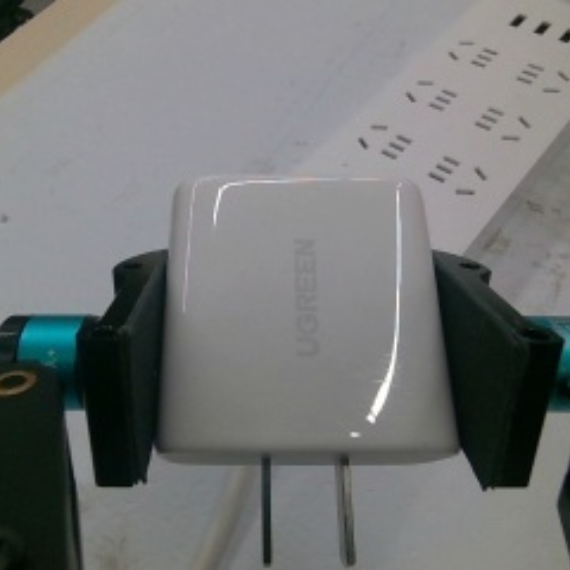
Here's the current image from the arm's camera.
1. What's the camera's distance to the glossy white plastic plug-in charger seen at (307, 374)?
Around 89 millimetres
2. How wide must the gripper open to fit around the glossy white plastic plug-in charger seen at (307, 374)?
Around 49 millimetres
